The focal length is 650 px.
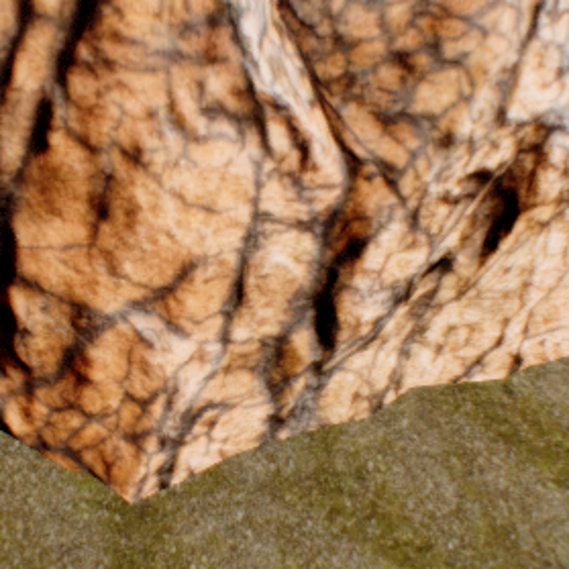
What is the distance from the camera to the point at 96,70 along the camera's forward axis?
23.3 ft

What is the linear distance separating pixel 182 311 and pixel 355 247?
224 cm

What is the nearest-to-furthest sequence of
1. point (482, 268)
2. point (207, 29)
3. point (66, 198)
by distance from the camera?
point (207, 29) < point (66, 198) < point (482, 268)

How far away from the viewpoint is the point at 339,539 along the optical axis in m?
9.00

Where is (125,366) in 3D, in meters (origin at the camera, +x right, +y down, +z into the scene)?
(-2.10, 1.07, 8.26)

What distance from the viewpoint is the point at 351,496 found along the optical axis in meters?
9.43

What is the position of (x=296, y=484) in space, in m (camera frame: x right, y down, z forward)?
(0.13, 2.88, 9.35)

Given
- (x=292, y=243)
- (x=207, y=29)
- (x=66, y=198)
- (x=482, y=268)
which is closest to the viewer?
(x=207, y=29)

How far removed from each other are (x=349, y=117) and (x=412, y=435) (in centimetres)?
500

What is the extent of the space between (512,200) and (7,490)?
7773 millimetres

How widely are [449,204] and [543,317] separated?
3.80 metres

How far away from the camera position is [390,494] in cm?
958

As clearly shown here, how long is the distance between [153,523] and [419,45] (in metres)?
6.80

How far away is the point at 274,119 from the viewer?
732 cm

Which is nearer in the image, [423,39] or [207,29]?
[207,29]

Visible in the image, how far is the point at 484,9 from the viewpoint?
7.77m

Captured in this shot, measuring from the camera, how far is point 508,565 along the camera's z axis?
9292 millimetres

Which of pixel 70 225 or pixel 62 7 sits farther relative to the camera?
pixel 70 225

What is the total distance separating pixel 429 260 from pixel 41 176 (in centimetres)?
500

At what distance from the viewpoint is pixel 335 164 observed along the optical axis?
764 cm

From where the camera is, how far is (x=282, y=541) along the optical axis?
878 cm

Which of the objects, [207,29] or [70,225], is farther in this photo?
[70,225]

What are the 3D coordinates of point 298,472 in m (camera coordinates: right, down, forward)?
(0.16, 2.74, 9.48)
